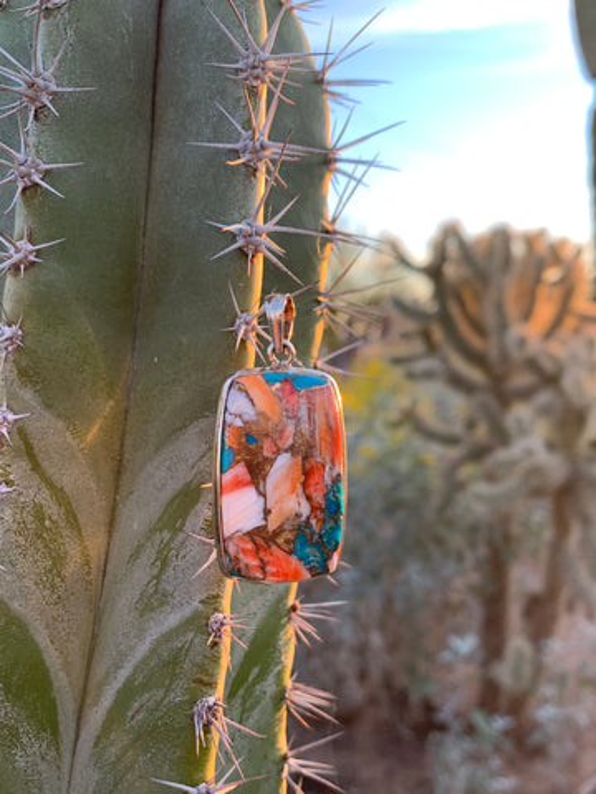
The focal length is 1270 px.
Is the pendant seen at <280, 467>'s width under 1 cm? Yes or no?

no

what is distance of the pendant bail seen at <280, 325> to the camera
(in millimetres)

~209 mm

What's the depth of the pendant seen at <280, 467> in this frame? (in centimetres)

~21.1 cm

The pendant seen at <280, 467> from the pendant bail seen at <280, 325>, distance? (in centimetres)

~2.4 cm

